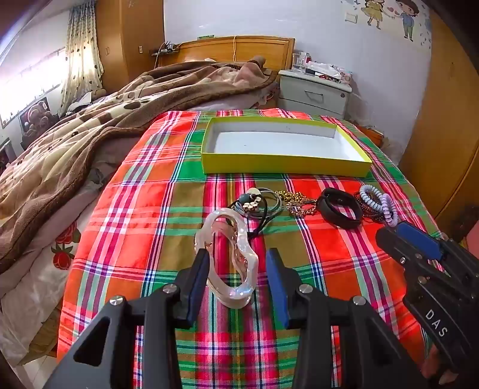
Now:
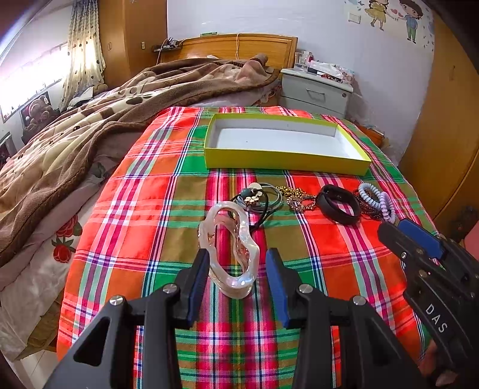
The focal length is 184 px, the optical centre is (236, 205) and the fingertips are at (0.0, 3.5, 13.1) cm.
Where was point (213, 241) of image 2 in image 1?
[211, 250]
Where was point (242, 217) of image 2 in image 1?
[240, 225]
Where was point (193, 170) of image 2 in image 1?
[190, 176]
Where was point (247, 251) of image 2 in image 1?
[245, 260]
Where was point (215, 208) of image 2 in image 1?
[213, 215]
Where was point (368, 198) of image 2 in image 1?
[370, 200]
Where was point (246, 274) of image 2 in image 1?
[244, 284]
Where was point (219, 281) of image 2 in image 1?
[217, 292]
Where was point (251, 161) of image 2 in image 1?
[249, 165]
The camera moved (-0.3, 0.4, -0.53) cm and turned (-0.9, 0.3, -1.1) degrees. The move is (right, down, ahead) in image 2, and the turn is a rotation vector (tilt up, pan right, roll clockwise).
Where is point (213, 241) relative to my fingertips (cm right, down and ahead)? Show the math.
Same point in image 1: (211, 250)
Lens distortion: small
Without the rotation = (211, 250) rotated by (0.9, -0.3, 1.1) degrees = (209, 246)
Parallax in y = 246 - 241 = 5 px, too small to triangulate
Estimated depth ≈ 16.8 cm
Right of the camera = (x - centre x) · depth / focal length = (213 - 236) · 16.8 / 184 = -2.1 cm
Down from the camera = (y - centre y) · depth / focal length = (241 - 205) · 16.8 / 184 = 3.3 cm
From the fingertips = (right, down, depth) - fingertips = (-2.1, 3.3, 16.8) - (0.0, 3.5, 13.1) = (-2.1, -0.2, 3.7) cm
Between the fingers? no
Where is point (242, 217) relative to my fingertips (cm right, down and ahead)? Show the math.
Same point in image 1: (240, 225)
Lens distortion: small
Without the rotation = (240, 225) rotated by (0.9, -0.3, 1.1) degrees = (239, 222)
Parallax in y = 222 - 217 = 5 px, too small to triangulate
Estimated depth ≈ 17.0 cm
Right of the camera = (x - centre x) · depth / focal length = (242 - 236) · 17.0 / 184 = 0.6 cm
Down from the camera = (y - centre y) · depth / focal length = (217 - 205) · 17.0 / 184 = 1.1 cm
From the fingertips = (right, down, depth) - fingertips = (0.6, 1.1, 17.0) - (0.0, 3.5, 13.1) = (0.6, -2.4, 3.9) cm
Between the fingers? no
